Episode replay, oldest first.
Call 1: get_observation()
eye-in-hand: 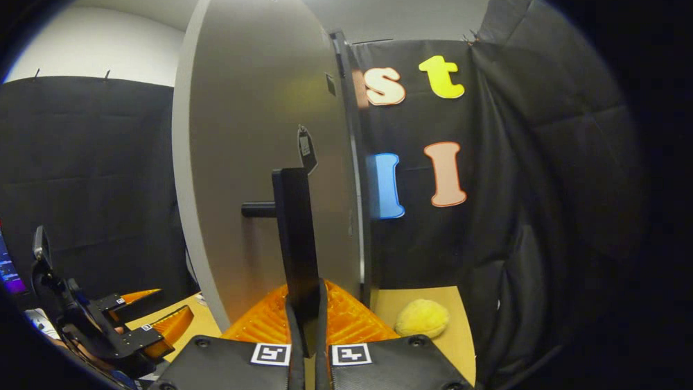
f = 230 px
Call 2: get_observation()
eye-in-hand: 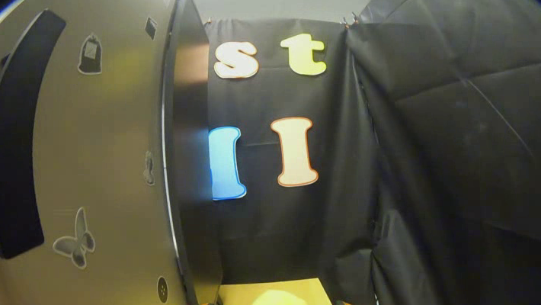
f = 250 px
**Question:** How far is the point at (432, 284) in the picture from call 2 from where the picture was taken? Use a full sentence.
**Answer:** From where the picture was taken, the point at (432, 284) in the picture from call 2 is about 19.6 in away.

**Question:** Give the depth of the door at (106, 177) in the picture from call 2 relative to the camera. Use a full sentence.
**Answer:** The z-distance from the camera to the door at (106, 177) in the picture from call 2 is 7.2 in.

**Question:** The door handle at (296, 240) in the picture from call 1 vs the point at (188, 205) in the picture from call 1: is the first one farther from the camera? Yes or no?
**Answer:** Yes.

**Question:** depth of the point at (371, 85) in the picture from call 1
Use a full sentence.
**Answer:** The scene depth at the point at (371, 85) in the picture from call 1 is 31.9 in.

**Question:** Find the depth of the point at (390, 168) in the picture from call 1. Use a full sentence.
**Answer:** The point at (390, 168) in the picture from call 1 appears at a camera distance of 30.8 in.

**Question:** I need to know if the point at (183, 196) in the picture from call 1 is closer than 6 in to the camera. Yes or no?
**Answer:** Yes.

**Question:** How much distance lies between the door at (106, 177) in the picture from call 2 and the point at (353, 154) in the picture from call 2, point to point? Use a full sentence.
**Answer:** distance from the door at (106, 177) in the picture from call 2 to the point at (353, 154) in the picture from call 2 is roughly 32.3 in

